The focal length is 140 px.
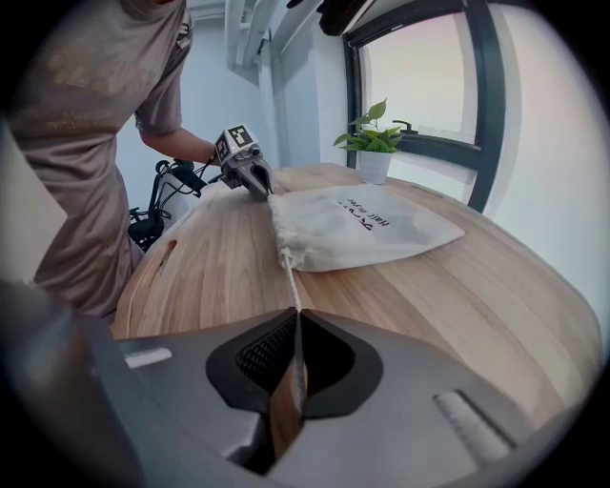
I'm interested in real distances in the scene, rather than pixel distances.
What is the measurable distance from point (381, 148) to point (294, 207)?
0.30 meters

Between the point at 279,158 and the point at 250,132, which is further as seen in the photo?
the point at 279,158

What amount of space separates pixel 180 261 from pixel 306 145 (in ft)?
4.02

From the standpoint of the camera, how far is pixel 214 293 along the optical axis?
13.4 cm

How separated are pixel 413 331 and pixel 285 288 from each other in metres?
0.12

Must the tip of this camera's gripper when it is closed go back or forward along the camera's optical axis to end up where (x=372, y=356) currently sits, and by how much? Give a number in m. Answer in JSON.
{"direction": "back", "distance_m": 0.059}

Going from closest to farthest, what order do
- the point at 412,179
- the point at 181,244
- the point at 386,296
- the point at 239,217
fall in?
the point at 386,296 → the point at 181,244 → the point at 239,217 → the point at 412,179

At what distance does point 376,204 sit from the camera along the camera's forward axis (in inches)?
9.92

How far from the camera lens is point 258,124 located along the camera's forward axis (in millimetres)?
1328

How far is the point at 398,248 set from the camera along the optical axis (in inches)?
6.15

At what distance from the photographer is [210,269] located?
0.16m

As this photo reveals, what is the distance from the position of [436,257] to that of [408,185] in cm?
36.8

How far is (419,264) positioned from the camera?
14.2cm

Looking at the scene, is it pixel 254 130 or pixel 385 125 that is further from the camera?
pixel 254 130

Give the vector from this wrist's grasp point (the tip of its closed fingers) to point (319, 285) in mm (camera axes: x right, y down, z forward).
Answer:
(23, -9, 31)

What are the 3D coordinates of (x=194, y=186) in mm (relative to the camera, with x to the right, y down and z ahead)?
(-989, -500, 1090)

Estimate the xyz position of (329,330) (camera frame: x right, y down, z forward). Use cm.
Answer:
(1.5, 5.0, 7.2)

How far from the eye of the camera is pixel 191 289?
0.14 meters

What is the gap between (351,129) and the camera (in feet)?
2.89

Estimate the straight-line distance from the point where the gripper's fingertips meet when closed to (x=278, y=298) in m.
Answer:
0.03

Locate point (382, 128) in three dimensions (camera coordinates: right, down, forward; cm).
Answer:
(52.2, -73.9, 72.7)

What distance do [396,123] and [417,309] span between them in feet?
3.42

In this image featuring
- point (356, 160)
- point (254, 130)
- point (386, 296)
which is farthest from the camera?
point (254, 130)

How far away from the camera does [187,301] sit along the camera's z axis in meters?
0.12

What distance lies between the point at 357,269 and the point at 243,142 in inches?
13.78

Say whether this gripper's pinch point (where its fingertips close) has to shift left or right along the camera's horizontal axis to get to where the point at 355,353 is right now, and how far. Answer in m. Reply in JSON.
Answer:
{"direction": "right", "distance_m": 0.030}

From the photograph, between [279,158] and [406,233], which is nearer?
[406,233]
